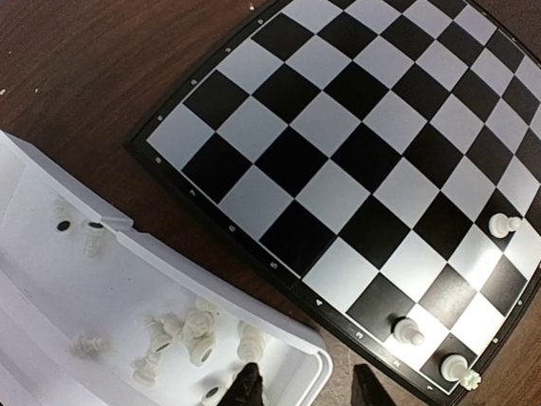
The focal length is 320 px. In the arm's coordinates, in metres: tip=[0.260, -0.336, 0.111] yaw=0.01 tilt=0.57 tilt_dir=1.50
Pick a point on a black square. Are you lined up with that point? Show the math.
Black square: at (216, 99)
Where the gripper would land: (301, 336)
Error right in the picture ≈ -0.053 m
Error up in the picture ≈ 0.135 m
Picture right, in the arm's axes = (cos(yaw), sin(yaw)) = (cos(0.01), sin(0.01)) = (1.000, 0.010)
Picture up, in the arm's axes = (-sin(yaw), cos(yaw)) = (-0.010, 1.000)
Move = error right × picture right + error up × picture up = -0.053 × (1.000, 0.010) + 0.135 × (-0.010, 1.000) = (-0.054, 0.134) m
Goal = tip + move = (0.260, -0.336) + (-0.054, 0.134) = (0.206, -0.202) m
Distance to move = √((-0.054)² + 0.134²) = 0.144 m
Lined up (within 0.02 m)? 0.144 ≥ 0.02, so no
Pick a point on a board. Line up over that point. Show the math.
Board: at (354, 136)
Where the gripper would land: (301, 336)
Error right in the picture ≈ 0.033 m
Error up in the picture ≈ 0.111 m
Picture right, in the arm's axes = (cos(yaw), sin(yaw)) = (cos(0.01), sin(0.01)) = (1.000, 0.010)
Picture up, in the arm's axes = (-sin(yaw), cos(yaw)) = (-0.010, 1.000)
Move = error right × picture right + error up × picture up = 0.033 × (1.000, 0.010) + 0.111 × (-0.010, 1.000) = (0.032, 0.111) m
Goal = tip + move = (0.260, -0.336) + (0.032, 0.111) = (0.292, -0.225) m
Distance to move = √(0.032² + 0.111²) = 0.116 m
Lined up before the move (within 0.02 m)? 0.116 ≥ 0.02, so no
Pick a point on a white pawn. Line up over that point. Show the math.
White pawn: at (502, 225)
Where the gripper would land: (301, 336)
Error right in the picture ≈ 0.135 m
Error up in the picture ≈ 0.057 m
Picture right, in the arm's axes = (cos(yaw), sin(yaw)) = (cos(0.01), sin(0.01)) = (1.000, 0.010)
Picture up, in the arm's axes = (-sin(yaw), cos(yaw)) = (-0.010, 1.000)
Move = error right × picture right + error up × picture up = 0.135 × (1.000, 0.010) + 0.057 × (-0.010, 1.000) = (0.134, 0.058) m
Goal = tip + move = (0.260, -0.336) + (0.134, 0.058) = (0.394, -0.278) m
Distance to move = √(0.134² + 0.058²) = 0.146 m
Lined up before the move (within 0.02 m)? 0.146 ≥ 0.02, so no
